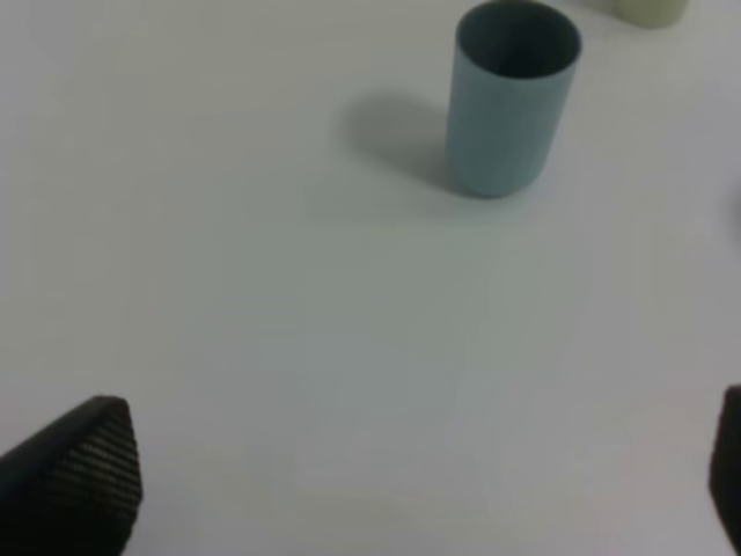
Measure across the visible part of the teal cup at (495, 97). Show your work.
Real size ≈ 6.1 cm
Opposite edges: (450, 93), (563, 104)
Size in the image = √((563 − 450)² + (104 − 93)²) = 114 px
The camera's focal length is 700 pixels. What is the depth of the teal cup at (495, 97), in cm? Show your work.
Depth = focal length × real size ÷ size in the image = 700 × 6.1 ÷ 114 = 37.5 cm
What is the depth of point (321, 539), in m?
0.297
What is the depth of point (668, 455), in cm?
32.1
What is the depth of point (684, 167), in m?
0.442
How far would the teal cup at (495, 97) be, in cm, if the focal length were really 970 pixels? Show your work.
Depth = focal length × real size ÷ size in the image = 970 × 6.1 ÷ 114 = 51.9 cm
